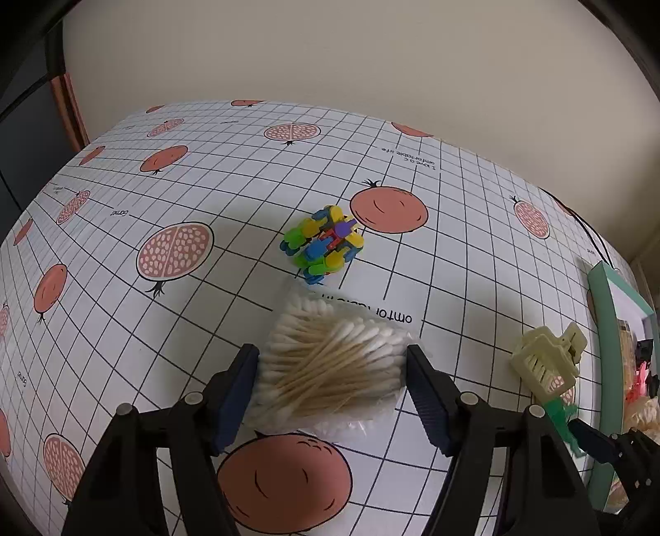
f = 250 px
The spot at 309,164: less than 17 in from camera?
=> yes
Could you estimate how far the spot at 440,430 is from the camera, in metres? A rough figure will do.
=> I'd say 0.07 m.
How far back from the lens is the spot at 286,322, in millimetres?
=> 121 mm or so.
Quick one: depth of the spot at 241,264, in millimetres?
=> About 168 mm.
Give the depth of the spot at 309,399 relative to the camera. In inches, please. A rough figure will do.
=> About 4 in.
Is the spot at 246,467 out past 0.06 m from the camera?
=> yes
